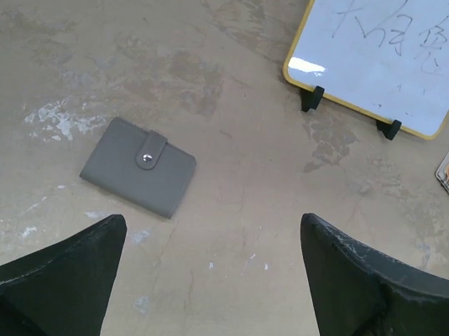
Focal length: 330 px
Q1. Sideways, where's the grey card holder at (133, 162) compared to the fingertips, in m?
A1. left: 0.093

